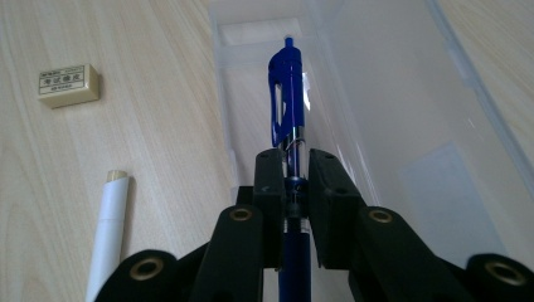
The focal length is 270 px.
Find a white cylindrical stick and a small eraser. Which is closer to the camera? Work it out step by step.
White cylindrical stick: pixel (110, 225), depth ≈ 14.4 cm
Small eraser: pixel (69, 83), depth ≈ 17.4 cm
Comparison: 14.4 < 17.4
Closer: white cylindrical stick
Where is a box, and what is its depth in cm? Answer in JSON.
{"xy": [403, 116], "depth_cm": 13.0}
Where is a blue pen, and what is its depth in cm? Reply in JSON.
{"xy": [286, 61], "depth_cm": 10.7}
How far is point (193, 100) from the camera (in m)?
0.19
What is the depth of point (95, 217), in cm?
15.6
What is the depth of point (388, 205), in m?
0.15
